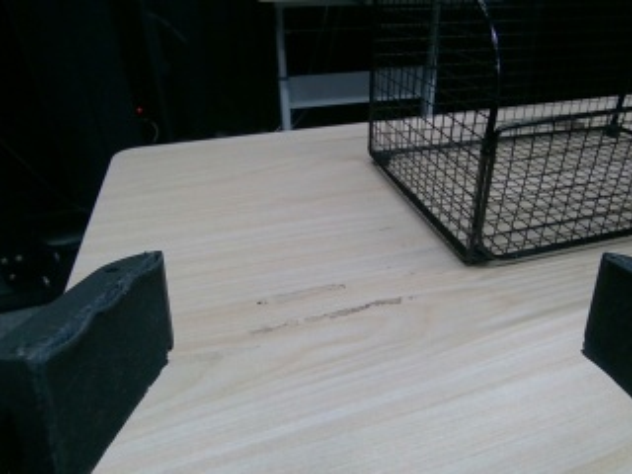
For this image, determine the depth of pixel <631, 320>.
~0.069m
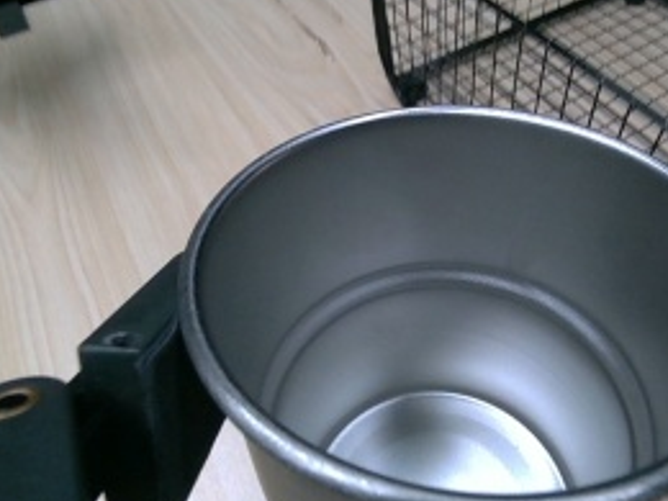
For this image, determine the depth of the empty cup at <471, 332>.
~0.116m
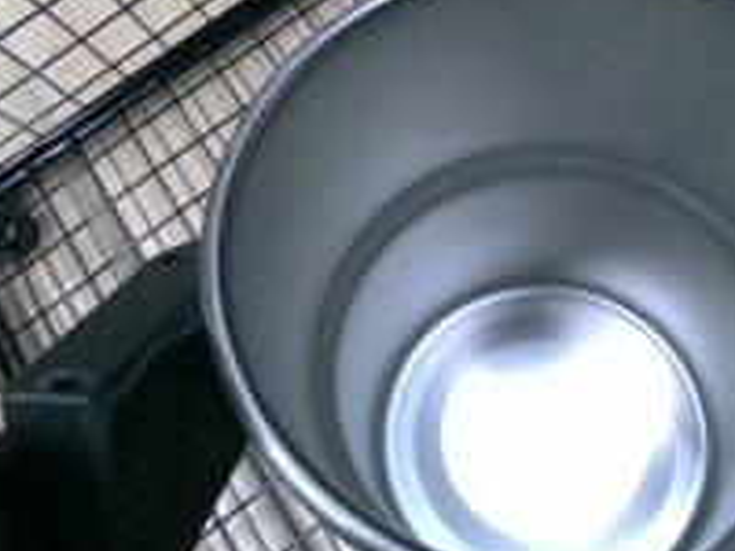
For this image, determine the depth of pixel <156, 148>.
~0.210m
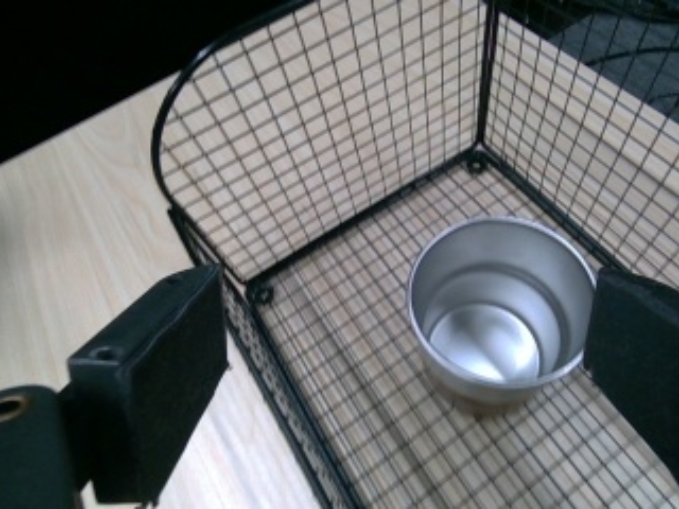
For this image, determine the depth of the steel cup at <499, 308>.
~0.274m
